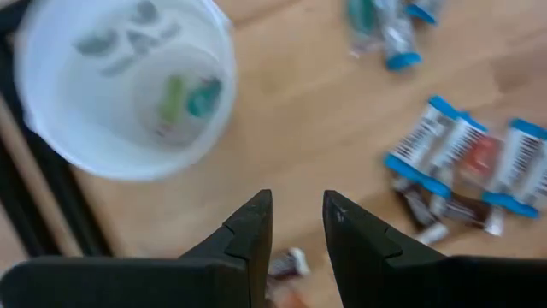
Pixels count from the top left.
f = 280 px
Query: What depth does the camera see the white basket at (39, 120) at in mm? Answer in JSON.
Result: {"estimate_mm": 197}
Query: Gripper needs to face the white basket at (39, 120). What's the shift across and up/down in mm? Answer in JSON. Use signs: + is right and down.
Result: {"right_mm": -181, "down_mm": -12}
